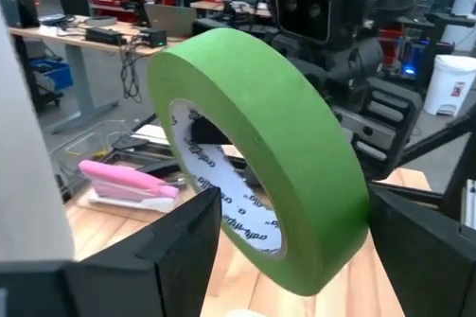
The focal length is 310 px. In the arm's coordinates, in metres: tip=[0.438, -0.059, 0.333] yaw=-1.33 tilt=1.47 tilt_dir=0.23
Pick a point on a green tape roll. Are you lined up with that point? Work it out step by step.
Green tape roll: pixel (222, 79)
Where the gripper would land if lowered straight down: (296, 202)
Offset right in the image ≈ -0.029 m
Offset up in the image ≈ 0.000 m
Image right, in the arm's axes = (cos(yaw), sin(yaw)) = (cos(-1.33), sin(-1.33)) = (0.238, -0.971)
Image up, in the arm's axes = (-sin(yaw), cos(yaw)) = (0.971, 0.238)
Move = offset right × image right + offset up × image up = -0.029 × (0.238, -0.971) + 0.000 × (0.971, 0.238) = (-0.007, 0.028) m
Goal = tip + move = (0.438, -0.059) + (-0.007, 0.028) = (0.431, -0.031) m
Distance to move = √((-0.007)² + 0.028²) = 0.029 m
Lined up (within 0.02 m)? 0.029 ≥ 0.02, so no
